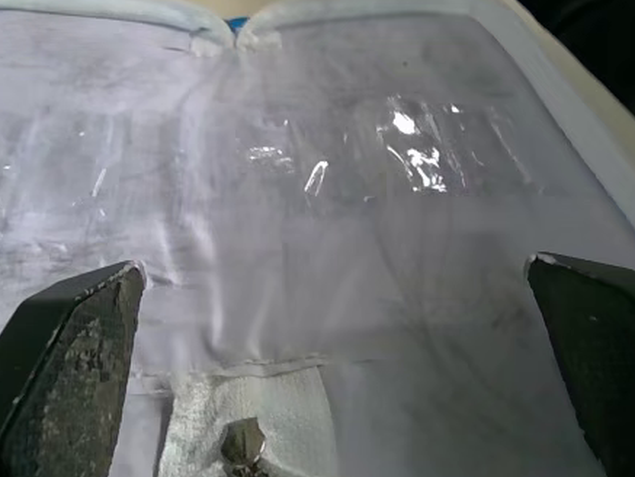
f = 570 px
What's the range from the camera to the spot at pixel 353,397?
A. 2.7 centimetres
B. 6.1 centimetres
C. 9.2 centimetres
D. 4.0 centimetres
C
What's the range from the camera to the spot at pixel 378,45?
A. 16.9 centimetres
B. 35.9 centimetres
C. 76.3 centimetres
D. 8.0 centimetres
A
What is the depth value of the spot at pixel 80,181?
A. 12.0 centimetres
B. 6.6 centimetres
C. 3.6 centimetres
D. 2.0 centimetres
A
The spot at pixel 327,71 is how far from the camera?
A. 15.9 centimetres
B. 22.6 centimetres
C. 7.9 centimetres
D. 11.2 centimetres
A
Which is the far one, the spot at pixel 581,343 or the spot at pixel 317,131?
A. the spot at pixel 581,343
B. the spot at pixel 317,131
B
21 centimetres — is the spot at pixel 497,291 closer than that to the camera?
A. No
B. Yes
B
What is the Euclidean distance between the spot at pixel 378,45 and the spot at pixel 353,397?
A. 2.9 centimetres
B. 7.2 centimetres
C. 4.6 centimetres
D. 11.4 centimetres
D
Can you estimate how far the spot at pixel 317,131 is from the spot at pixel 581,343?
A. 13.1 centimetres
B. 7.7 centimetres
B
